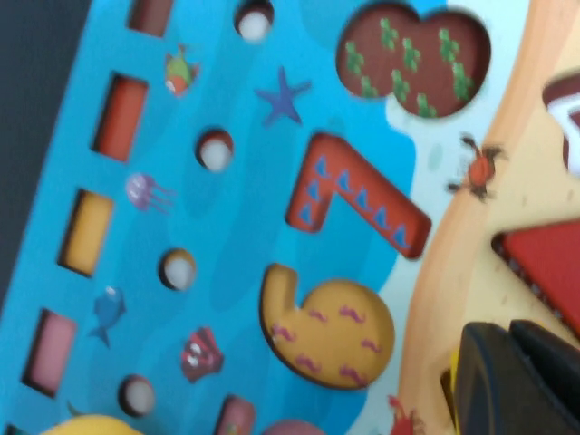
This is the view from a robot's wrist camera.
**Question:** How far away from the viewer does the spot at pixel (x=348, y=387) sit, in inches?
**Answer:** Approximately 5.7 inches

**Question:** Please report the distance between the lens and the spot at pixel (x=503, y=307). Answer in inches.
**Answer:** Approximately 5.3 inches

**Question:** depth from camera for the spot at pixel (x=232, y=306)
Answer in inches.
**Answer:** Approximately 6.0 inches

**Question:** Estimate depth: the spot at pixel (x=482, y=316). Answer in inches.
**Answer:** Approximately 5.4 inches

**Question:** Looking at this photo, what's the depth of the spot at pixel (x=48, y=262), in inches?
**Answer:** Approximately 6.7 inches

**Question:** For the log: distance between the spot at pixel (x=348, y=387) and the spot at pixel (x=180, y=317), in inches?
**Answer:** Approximately 2.0 inches

